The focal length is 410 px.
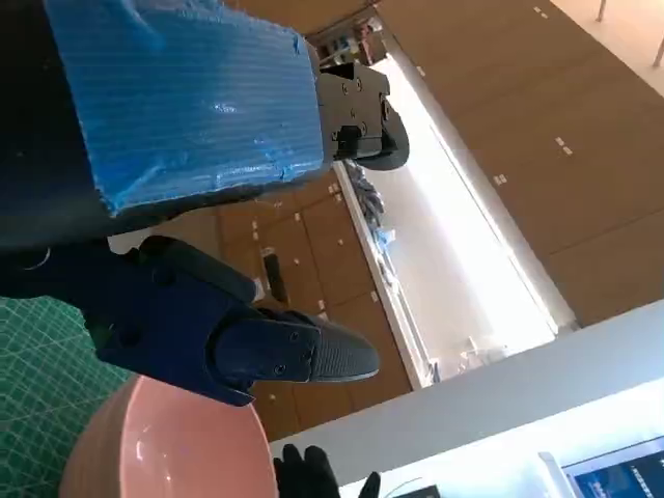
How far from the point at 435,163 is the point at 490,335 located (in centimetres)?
112.9

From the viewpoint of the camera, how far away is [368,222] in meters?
2.414

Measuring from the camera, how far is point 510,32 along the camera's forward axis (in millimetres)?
2377

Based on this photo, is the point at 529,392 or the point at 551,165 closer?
the point at 529,392

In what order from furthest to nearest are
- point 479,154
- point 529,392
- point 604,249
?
point 479,154 > point 604,249 > point 529,392

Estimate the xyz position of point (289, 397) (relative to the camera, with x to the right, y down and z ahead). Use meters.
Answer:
(-0.177, 0.634, 1.760)

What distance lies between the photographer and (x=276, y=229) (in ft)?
7.450

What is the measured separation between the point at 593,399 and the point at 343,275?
4.143ft

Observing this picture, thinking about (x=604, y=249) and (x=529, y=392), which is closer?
(x=529, y=392)

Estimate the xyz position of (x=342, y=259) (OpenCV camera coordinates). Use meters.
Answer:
(0.060, 0.041, 2.034)

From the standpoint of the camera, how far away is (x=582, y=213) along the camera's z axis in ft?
5.483

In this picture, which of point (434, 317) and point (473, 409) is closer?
point (473, 409)

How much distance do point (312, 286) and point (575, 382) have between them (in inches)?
50.84

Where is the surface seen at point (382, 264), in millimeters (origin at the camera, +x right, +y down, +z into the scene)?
(263, 63, 2079)

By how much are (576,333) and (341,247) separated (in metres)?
1.256

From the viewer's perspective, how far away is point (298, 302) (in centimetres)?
198.6

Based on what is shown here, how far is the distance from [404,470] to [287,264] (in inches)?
53.32

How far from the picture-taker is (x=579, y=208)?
168.7 centimetres

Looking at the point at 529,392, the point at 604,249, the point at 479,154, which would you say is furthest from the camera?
the point at 479,154

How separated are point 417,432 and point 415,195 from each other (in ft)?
5.766

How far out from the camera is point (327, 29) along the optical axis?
136.11 inches

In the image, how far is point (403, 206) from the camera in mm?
2463

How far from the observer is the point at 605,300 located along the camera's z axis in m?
1.476
